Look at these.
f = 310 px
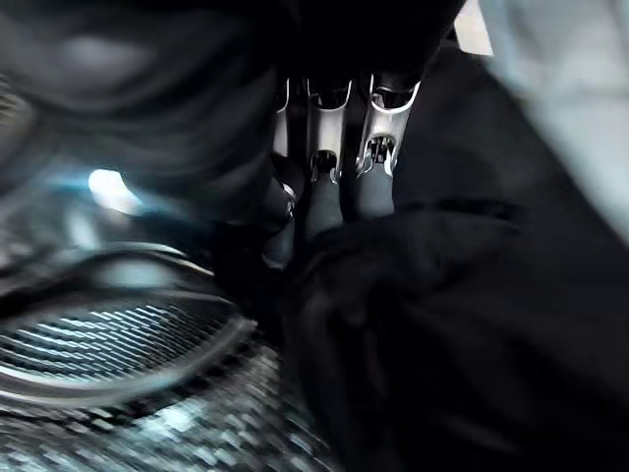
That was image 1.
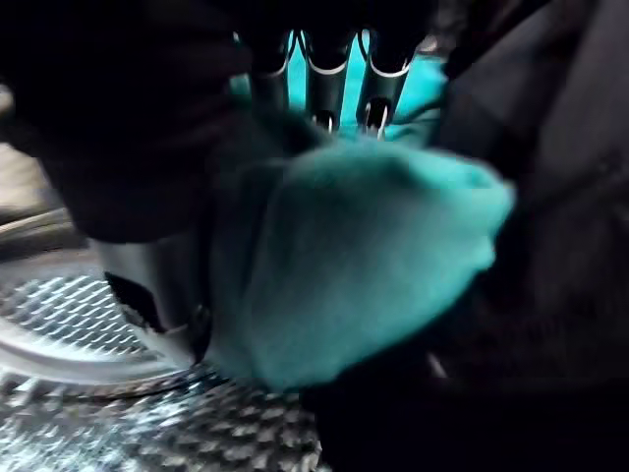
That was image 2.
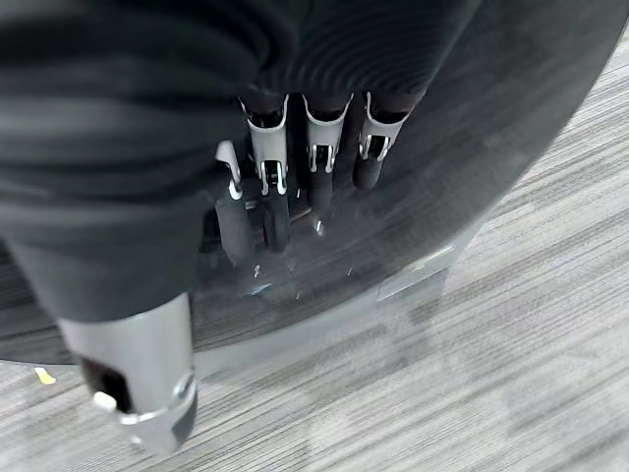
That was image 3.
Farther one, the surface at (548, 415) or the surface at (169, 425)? The surface at (548, 415)
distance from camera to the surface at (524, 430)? Roughly 0.473 m
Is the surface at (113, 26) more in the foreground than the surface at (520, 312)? Yes
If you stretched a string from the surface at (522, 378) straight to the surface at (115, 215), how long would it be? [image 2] Roughly 0.092 m
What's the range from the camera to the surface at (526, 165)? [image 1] Roughly 0.118 m
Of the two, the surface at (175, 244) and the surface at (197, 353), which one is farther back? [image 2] The surface at (197, 353)
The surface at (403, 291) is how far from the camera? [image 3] Roughly 0.591 m
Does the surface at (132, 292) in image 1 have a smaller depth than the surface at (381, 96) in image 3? No
